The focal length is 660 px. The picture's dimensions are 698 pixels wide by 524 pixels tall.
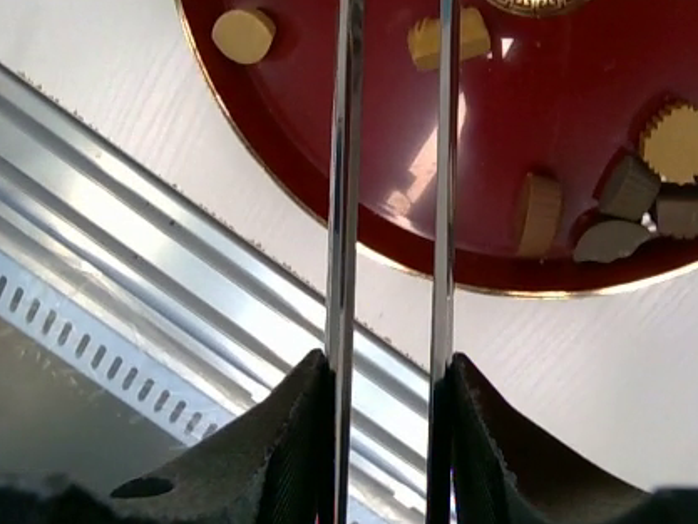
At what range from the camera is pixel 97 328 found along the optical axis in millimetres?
378

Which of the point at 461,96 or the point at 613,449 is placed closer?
the point at 461,96

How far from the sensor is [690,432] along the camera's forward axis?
31.2 centimetres

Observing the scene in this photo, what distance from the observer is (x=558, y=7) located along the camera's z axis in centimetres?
26.4

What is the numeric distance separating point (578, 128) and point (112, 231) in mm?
240

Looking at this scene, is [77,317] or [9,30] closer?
[9,30]

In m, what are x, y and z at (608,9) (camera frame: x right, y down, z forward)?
(0.105, -0.102, 0.259)

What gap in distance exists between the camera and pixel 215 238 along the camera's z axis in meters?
0.343

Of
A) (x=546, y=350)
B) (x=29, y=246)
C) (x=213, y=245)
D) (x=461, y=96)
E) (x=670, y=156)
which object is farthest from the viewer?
(x=29, y=246)

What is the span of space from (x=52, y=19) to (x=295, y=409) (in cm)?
29.4

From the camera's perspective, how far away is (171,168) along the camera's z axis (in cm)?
33.6

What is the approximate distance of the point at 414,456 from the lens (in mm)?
357

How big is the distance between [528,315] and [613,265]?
0.051m

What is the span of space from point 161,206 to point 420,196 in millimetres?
135

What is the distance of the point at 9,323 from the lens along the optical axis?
391 mm

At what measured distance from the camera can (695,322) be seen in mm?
294

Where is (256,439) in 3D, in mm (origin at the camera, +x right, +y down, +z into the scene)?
(-13, 25, 92)

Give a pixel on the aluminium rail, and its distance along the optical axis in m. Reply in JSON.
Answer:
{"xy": [112, 300], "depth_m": 0.369}
